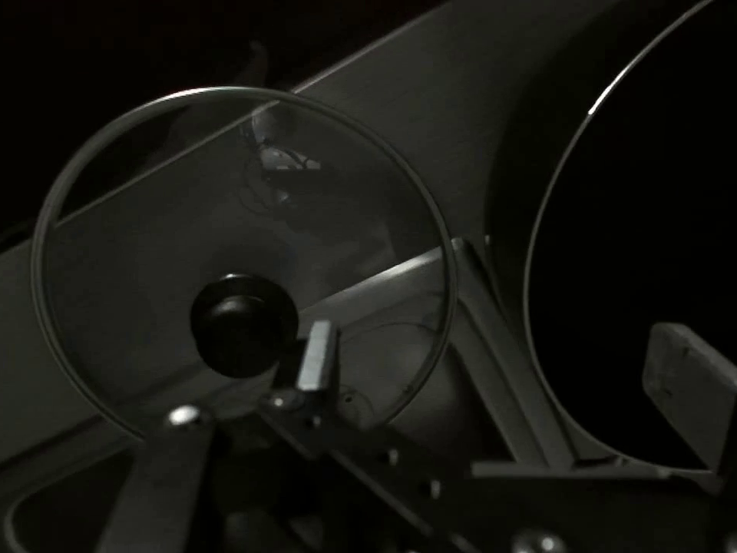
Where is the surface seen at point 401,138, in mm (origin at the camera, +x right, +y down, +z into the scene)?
(19, -79, 322)

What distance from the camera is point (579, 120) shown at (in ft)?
0.670

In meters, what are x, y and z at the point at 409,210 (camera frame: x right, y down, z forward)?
(0.025, -0.039, 0.338)

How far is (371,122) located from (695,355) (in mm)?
225

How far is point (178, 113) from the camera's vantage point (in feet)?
1.018

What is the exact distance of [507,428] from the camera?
401mm

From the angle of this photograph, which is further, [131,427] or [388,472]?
[131,427]

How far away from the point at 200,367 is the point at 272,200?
12.7cm

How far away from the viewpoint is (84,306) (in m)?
0.355

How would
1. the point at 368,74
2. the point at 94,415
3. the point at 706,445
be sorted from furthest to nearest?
the point at 94,415 > the point at 368,74 > the point at 706,445

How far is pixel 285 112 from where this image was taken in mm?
312

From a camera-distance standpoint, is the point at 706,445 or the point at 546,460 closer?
the point at 706,445

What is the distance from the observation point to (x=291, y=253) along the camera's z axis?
1.139 feet

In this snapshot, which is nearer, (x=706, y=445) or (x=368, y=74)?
(x=706, y=445)

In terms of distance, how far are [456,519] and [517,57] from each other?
28.4 cm

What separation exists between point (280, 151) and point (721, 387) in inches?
9.98

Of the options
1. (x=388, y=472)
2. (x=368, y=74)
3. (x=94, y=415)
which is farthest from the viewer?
(x=94, y=415)

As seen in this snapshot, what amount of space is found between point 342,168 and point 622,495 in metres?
0.262

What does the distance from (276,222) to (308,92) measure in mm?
77

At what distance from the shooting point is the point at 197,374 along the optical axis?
1.249 feet

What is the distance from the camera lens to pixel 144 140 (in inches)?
12.40

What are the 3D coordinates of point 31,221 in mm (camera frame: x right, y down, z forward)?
(-194, -32, 332)

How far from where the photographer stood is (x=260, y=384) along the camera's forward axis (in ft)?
1.268
